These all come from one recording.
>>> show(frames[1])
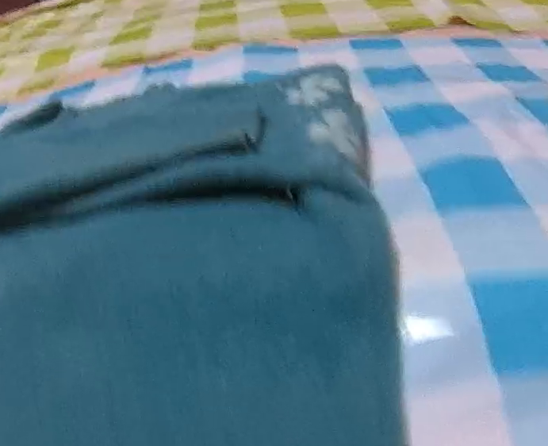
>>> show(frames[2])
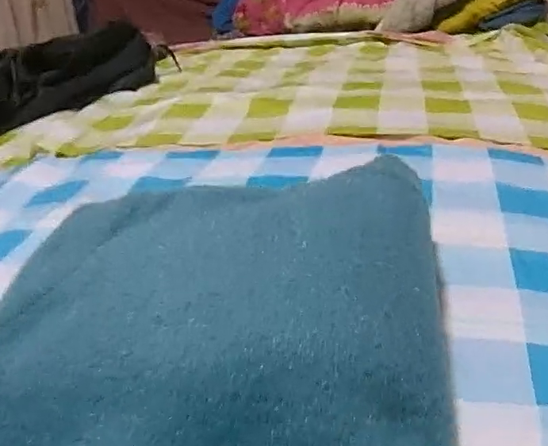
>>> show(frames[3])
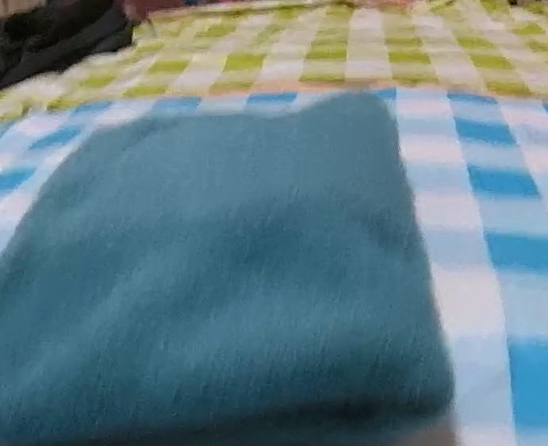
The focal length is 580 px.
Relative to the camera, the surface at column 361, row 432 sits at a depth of 0.209m.
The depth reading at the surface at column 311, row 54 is 0.789m.
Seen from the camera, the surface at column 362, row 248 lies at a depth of 0.236m.
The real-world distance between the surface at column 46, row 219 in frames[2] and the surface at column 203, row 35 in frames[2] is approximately 1.733m.
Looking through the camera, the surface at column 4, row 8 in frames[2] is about 2.078m away.
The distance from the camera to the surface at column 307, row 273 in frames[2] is 0.244m.
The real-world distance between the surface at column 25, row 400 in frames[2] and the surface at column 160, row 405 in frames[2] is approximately 0.057m.
